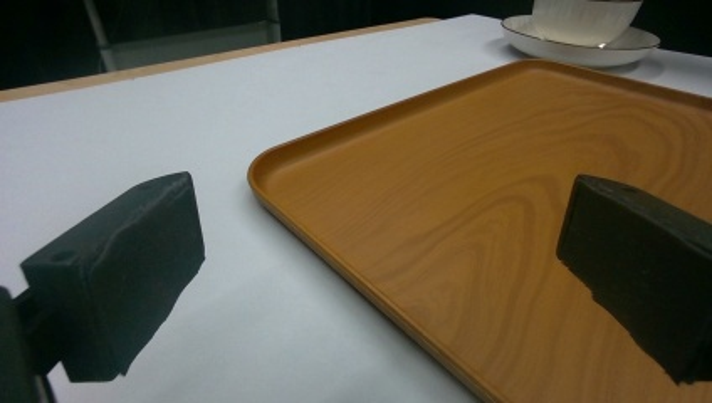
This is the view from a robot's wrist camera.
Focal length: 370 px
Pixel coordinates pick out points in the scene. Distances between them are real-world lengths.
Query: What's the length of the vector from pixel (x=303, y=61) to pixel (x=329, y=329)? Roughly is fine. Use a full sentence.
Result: The actual distance between pixel (x=303, y=61) and pixel (x=329, y=329) is close to 14 inches.
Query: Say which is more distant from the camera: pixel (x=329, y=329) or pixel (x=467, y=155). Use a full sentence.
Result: Of pixel (x=329, y=329) and pixel (x=467, y=155), the one farther from the camera is pixel (x=467, y=155).
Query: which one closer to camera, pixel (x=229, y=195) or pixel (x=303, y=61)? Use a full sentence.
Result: Of pixel (x=229, y=195) and pixel (x=303, y=61), the one in front from the camera's view is pixel (x=229, y=195).
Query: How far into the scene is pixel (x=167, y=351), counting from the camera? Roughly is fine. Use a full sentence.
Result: The estimated depth of pixel (x=167, y=351) from the camera is 5 inches.
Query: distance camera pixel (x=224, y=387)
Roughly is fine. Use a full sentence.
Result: Seen from the camera, pixel (x=224, y=387) lies at a depth of 5 inches.
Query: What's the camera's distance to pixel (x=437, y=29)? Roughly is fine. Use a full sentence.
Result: In this image, the depth of pixel (x=437, y=29) is roughly 22 inches.
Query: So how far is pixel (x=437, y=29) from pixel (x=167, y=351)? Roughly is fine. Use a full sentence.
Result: As the crow flies, pixel (x=437, y=29) to pixel (x=167, y=351) is 23 inches.
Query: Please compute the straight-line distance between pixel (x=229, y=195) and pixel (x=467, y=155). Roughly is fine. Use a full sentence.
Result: Taking depth into account, pixel (x=229, y=195) and pixel (x=467, y=155) are 6 inches apart.
